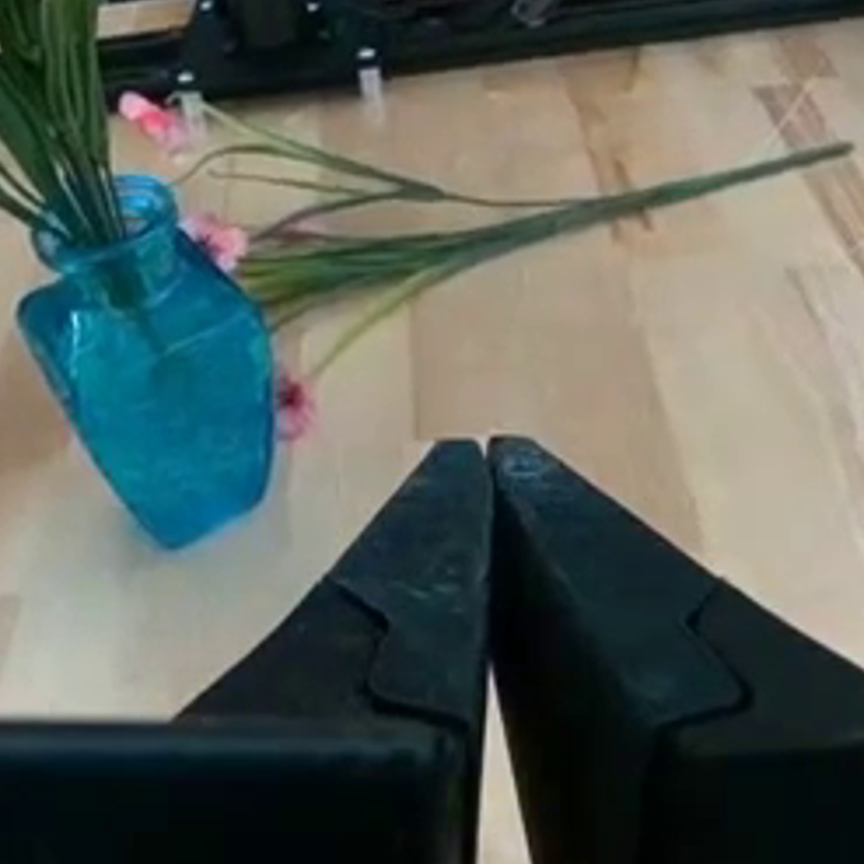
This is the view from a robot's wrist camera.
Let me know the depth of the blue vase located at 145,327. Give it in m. 0.359 m
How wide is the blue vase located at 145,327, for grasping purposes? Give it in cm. 6.8 cm
